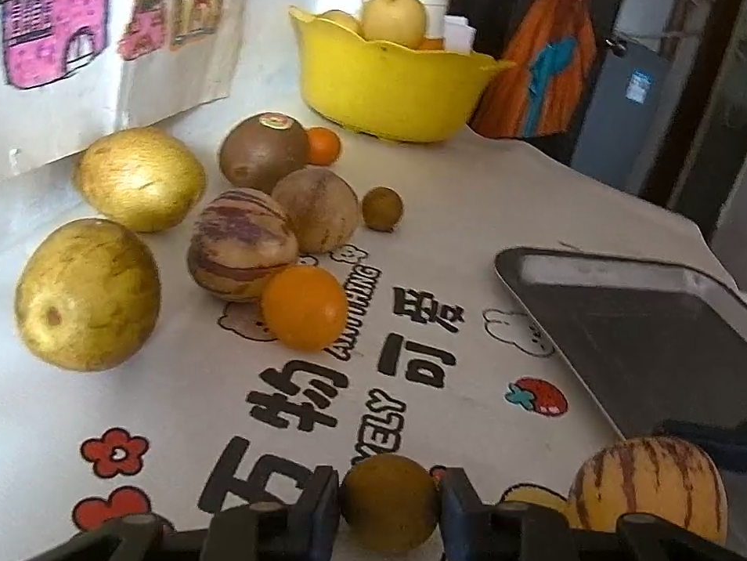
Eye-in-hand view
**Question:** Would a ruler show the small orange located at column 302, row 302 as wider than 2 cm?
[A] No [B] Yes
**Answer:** [B] Yes

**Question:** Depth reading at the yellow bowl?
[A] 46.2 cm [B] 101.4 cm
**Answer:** [A] 46.2 cm

